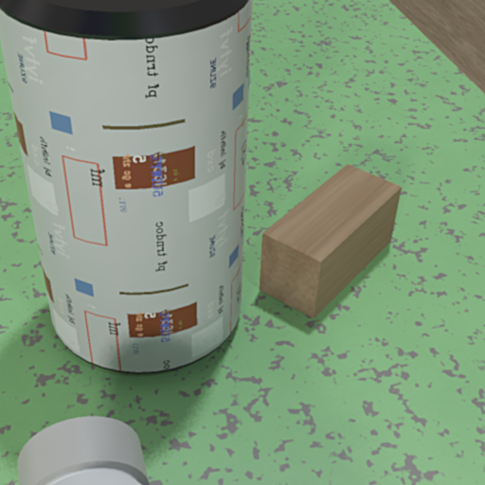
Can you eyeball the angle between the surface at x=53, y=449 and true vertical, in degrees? 69°.
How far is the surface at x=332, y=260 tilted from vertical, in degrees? 0°.
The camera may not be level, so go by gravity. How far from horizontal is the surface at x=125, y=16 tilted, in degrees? 42°.
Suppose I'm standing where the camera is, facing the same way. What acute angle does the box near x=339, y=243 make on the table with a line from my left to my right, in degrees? 53°.
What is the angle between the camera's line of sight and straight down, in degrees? 51°.
